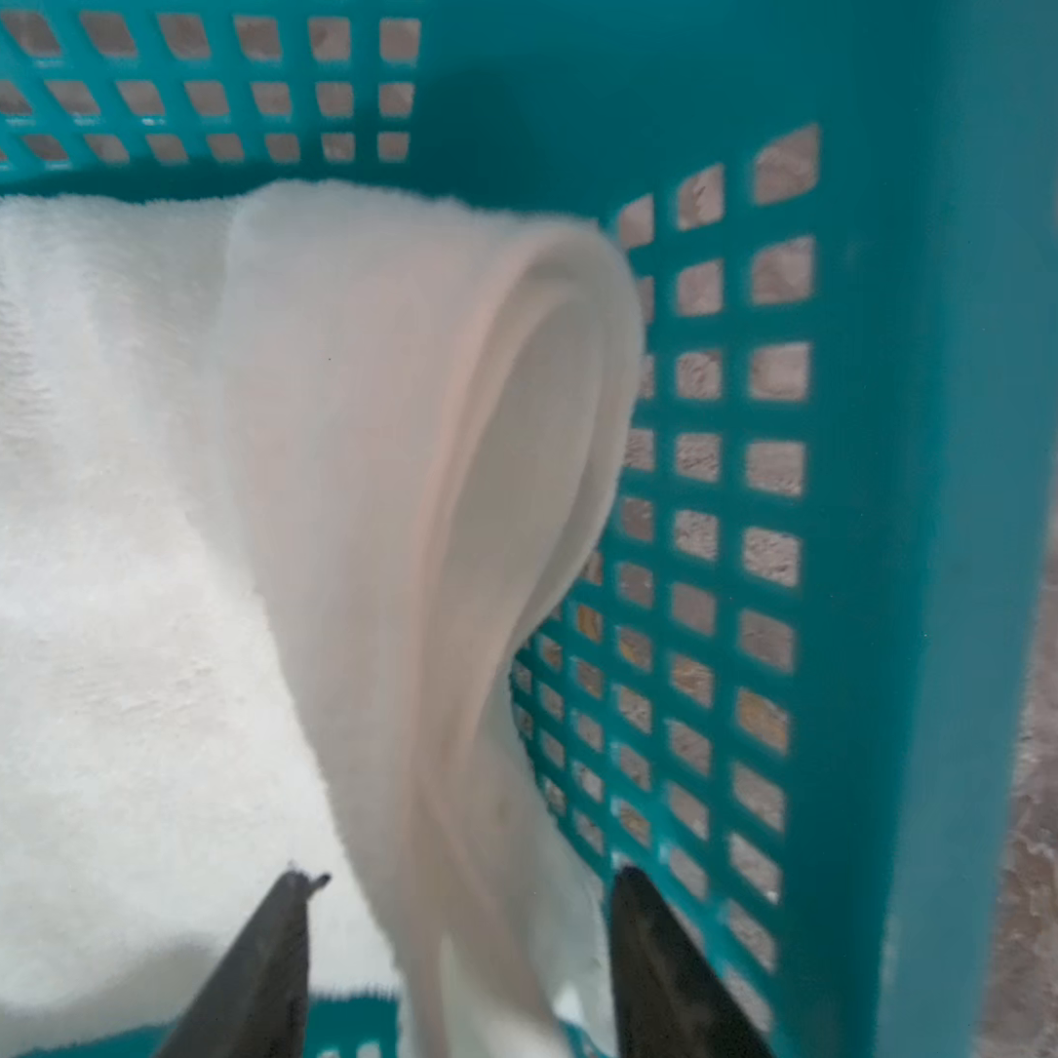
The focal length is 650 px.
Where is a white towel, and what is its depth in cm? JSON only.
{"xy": [85, 527], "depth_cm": 13.2}
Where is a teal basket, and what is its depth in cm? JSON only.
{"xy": [806, 124], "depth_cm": 7.0}
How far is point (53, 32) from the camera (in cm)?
10.3
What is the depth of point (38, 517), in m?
0.13
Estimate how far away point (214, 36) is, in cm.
10.7
